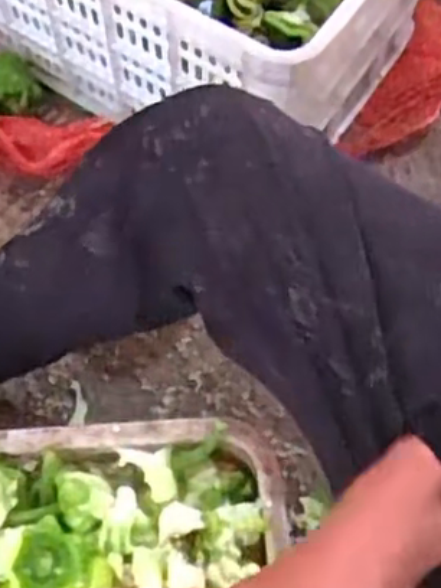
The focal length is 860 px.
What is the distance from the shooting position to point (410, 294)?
552 mm

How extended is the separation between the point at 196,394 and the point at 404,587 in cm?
49.1

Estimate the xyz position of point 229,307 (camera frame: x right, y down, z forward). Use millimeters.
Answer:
(6, 8, 595)

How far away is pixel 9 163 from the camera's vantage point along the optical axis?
3.197ft

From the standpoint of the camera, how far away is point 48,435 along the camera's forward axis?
1.967ft

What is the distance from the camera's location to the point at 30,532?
56.2 cm

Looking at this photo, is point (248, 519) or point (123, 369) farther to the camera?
point (123, 369)

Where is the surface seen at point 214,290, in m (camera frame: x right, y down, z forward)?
(-0.005, -0.003, 0.602)

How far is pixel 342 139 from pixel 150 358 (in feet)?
1.080

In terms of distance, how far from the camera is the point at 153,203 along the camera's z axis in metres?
0.602

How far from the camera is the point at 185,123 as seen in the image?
23.26 inches

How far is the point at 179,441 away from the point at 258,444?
0.173 ft

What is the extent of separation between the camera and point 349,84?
905mm

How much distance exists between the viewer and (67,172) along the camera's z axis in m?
0.974

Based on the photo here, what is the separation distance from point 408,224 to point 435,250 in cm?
2.3

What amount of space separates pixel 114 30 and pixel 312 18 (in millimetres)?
225

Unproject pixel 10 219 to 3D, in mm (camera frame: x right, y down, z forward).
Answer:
(-240, -84, 971)

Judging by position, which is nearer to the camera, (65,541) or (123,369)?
(65,541)

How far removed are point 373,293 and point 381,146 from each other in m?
0.478

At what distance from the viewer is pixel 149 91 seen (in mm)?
894
